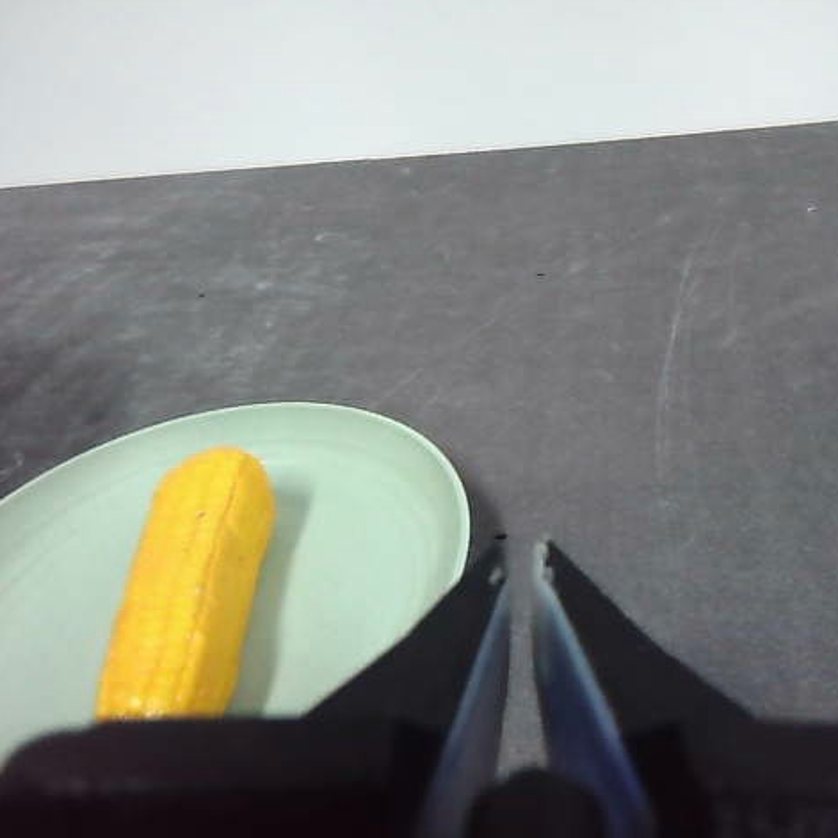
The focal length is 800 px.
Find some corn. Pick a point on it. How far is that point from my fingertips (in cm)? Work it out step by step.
Where the fingertips would meet: at (522, 563), depth ≈ 13.4 cm
Corn: at (182, 620), depth ≈ 24.2 cm
Forward = object depth − fingertip depth = 24.2 − 13.4 = 10.8 cm
Right of the fingertips ≈ -10.2 cm
Down from the fingertips ≈ 3.8 cm
Straight-line distance = √(forward² + right² + down²) = √(10.8² + (-10.2)² + 3.8²) = 15.3 cm
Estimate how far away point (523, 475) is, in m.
0.345
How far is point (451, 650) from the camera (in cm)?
9.2
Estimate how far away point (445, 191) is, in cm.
66.6
